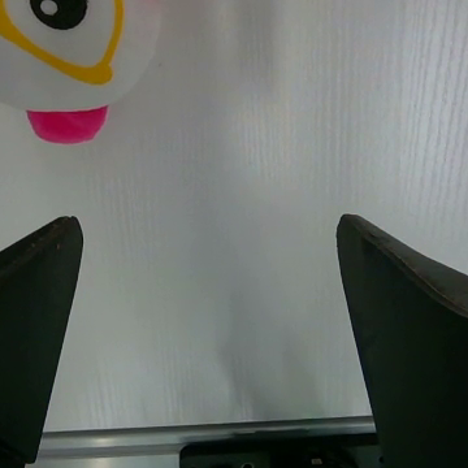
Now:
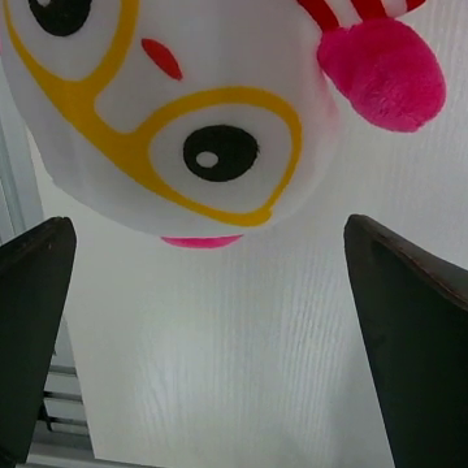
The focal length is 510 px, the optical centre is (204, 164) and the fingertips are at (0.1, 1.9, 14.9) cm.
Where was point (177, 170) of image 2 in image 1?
[27, 18]
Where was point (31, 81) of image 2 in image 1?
out of view
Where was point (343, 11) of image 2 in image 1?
out of view
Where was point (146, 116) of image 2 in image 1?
out of view
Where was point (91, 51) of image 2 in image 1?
out of view
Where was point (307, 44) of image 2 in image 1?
out of view
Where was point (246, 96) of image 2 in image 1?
out of view
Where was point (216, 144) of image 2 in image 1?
out of view
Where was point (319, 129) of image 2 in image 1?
out of view
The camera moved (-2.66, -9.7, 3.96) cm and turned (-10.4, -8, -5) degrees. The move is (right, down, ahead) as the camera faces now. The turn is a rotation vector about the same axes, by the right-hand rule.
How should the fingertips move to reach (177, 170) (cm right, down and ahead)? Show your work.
Same point in image 1: (27, 18)
Lens distortion: small
With the camera's turn undone = (27, 18) rotated by (10.4, 8, 5) degrees = (112, -94)
Shift in y = -94 - 170 = -264 px
Pixels from centre = -94 - 164 = -258 px
Depth = (focal length × move down - pixels from centre × move ahead) / shift = (510 × (-9.7) - (-258) × 3.96) / (-264) = (-4947 - (-1021.68)) / (-264) = -3925.32 / (-264) = 14.9 cm
Right of the camera = (x - centre x) × depth / focal length = (177 - 204) × 14.9 / 510 = -0.8 cm
Down from the camera = (y - centre y) × depth / focal length = (170 - 164) × 14.9 / 510 = 0.2 cm
Offset = (right, down, depth) - fingertips = (-0.8, 0.2, 14.9) - (0.1, 1.9, 14.9) = (-0.9, -1.7, 0.0) cm
Between the fingers? maybe
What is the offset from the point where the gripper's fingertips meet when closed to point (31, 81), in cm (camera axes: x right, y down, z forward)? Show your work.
Same point in image 1: out of view, so can't triangulate
Depth ≈ 14.6 cm
Right of the camera = (x - centre x) × depth / focal length = (31 - 204) × 14.6 / 510 = -5.0 cm
Down from the camera = (y - centre y) × depth / focal length = (81 - 164) × 14.6 / 510 = -2.4 cm
Offset = (right, down, depth) - fingertips = (-5.0, -2.4, 14.6) - (0.1, 1.9, 14.9) = (-5.1, -4.3, -0.3) cm
Between the fingers? no
